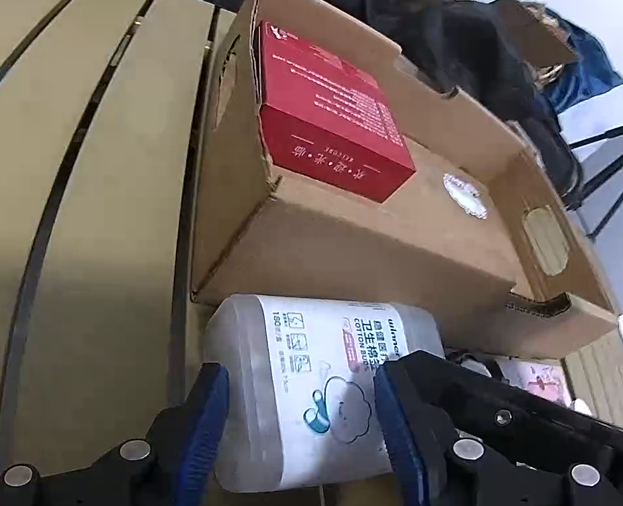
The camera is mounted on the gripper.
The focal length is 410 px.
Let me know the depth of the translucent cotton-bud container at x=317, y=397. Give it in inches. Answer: around 4.4 inches
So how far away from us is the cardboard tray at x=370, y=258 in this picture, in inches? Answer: around 5.2 inches
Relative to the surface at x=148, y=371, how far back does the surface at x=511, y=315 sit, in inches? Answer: around 2.4 inches
